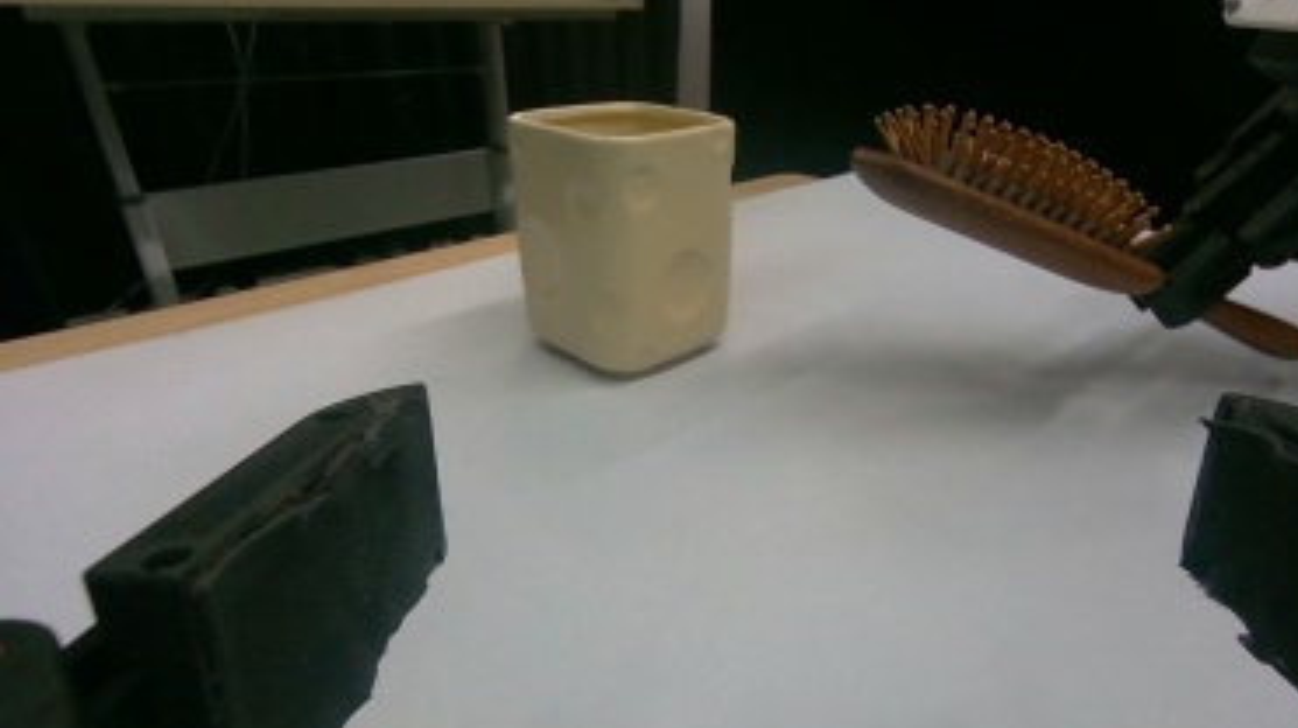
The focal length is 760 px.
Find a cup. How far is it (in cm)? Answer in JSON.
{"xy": [621, 166], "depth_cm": 30.3}
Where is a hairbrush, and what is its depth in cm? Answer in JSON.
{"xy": [995, 183], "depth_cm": 30.2}
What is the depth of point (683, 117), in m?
0.363
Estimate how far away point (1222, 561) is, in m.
0.085
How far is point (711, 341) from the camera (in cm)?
38.1
